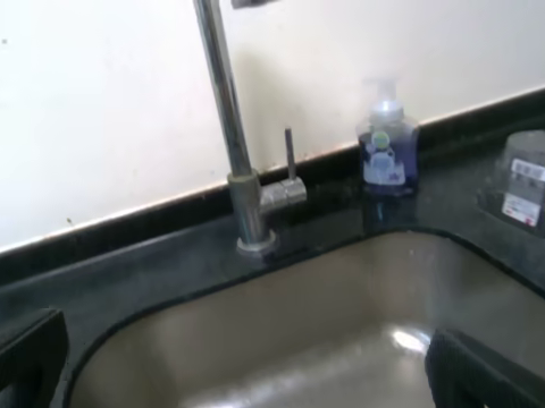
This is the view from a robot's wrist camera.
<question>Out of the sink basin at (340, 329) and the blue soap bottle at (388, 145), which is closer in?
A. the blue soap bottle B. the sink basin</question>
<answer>B</answer>
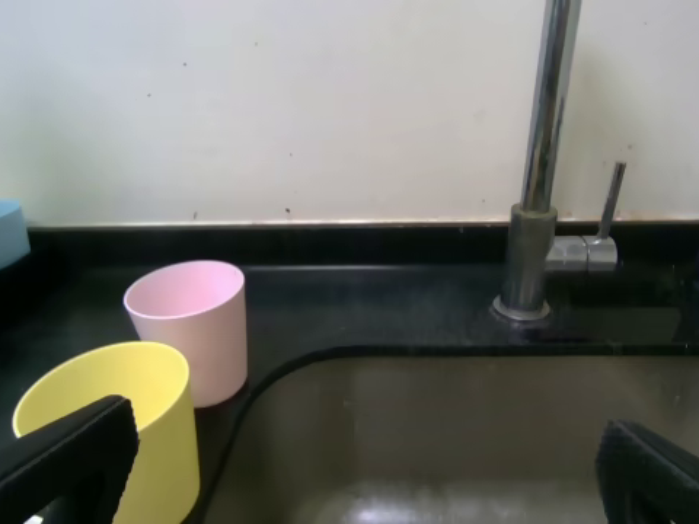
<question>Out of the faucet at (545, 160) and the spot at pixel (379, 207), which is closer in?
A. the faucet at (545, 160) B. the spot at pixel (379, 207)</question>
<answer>A</answer>
